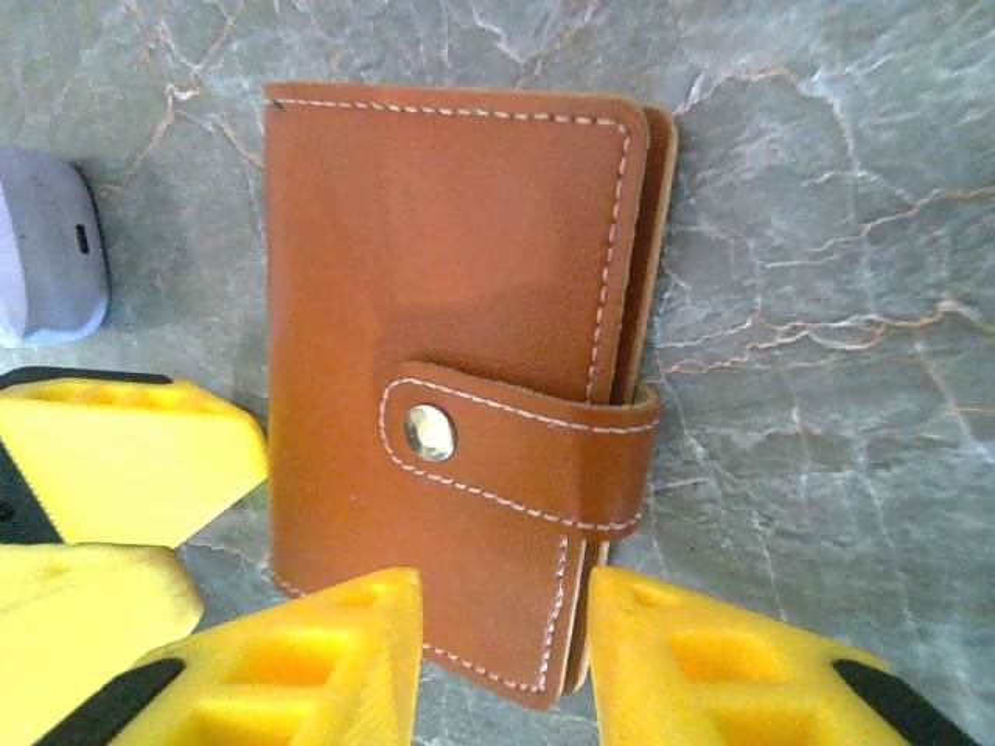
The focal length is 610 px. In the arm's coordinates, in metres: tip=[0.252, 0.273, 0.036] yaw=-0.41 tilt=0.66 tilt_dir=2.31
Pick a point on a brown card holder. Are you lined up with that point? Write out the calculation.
Brown card holder: pixel (468, 237)
Where the gripper would land if lowered vertically: (536, 572)
Gap right in the image ≈ -0.011 m
Gap up in the image ≈ 0.054 m
Image right, in the arm's axes = (cos(yaw), sin(yaw)) = (cos(-0.41), sin(-0.41)) = (0.917, -0.399)
Image up, in the arm's axes = (-sin(yaw), cos(yaw)) = (0.399, 0.917)
Move = gap right × image right + gap up × image up = -0.011 × (0.917, -0.399) + 0.054 × (0.399, 0.917) = (0.011, 0.054) m
Goal = tip + move = (0.252, 0.273) + (0.011, 0.054) = (0.263, 0.327) m
Length of the move = √(0.011² + 0.054²) = 0.055 m
Lined up (within 0.02 m)? 0.055 ≥ 0.02, so no
